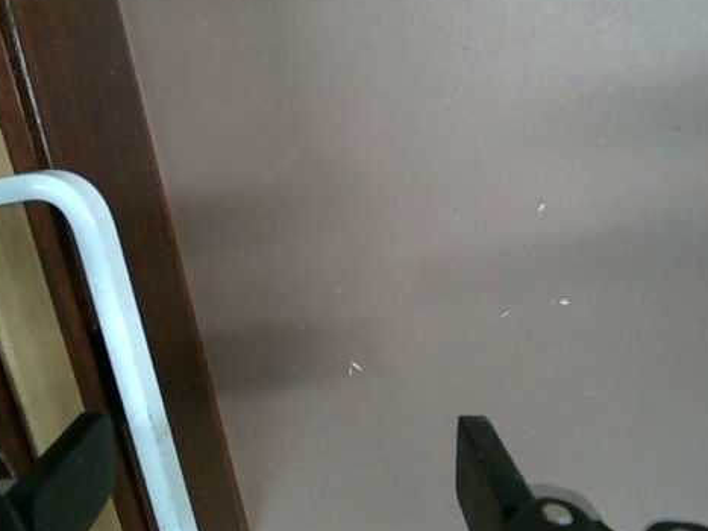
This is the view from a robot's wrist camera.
The alignment correction needed for the white handle in the end effector's frame is 5.6 centimetres to the left and 6.6 centimetres up.
